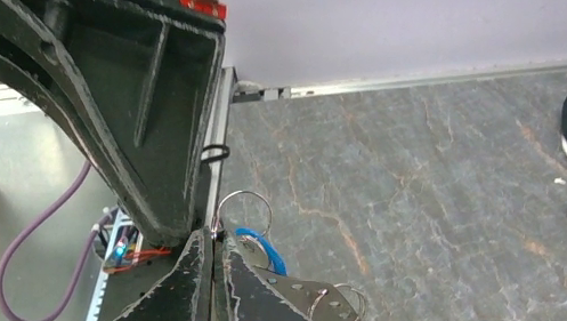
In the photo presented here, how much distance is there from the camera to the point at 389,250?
0.532 meters

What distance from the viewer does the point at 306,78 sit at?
80.1 centimetres

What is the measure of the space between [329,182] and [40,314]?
0.366m

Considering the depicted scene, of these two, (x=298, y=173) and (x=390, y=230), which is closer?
(x=390, y=230)

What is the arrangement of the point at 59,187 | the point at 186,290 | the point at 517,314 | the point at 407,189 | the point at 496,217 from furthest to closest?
the point at 59,187, the point at 407,189, the point at 496,217, the point at 517,314, the point at 186,290

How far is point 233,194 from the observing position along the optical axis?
604 millimetres

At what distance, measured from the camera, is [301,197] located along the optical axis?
0.593m

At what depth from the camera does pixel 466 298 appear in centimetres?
48.8

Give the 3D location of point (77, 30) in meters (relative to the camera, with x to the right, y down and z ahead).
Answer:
(-0.074, -0.047, 0.171)

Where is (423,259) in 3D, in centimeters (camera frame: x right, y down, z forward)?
(14.1, 10.2, 52.0)

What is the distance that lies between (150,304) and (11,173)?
697 mm

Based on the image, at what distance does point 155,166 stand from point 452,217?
17.44 inches

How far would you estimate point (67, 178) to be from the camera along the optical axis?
0.655 metres

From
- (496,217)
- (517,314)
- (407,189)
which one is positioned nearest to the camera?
(517,314)

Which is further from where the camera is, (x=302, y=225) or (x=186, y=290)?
(x=302, y=225)

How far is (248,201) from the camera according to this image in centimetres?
59.8

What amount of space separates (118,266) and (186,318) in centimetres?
49.7

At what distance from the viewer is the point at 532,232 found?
1.741 ft

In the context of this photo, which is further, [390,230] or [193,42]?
[390,230]

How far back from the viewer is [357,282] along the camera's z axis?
51.0 cm

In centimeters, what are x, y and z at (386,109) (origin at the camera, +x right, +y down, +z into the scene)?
(13.3, -6.7, 68.1)

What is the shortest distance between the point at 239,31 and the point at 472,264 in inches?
17.81

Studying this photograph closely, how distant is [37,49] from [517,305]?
0.468 m
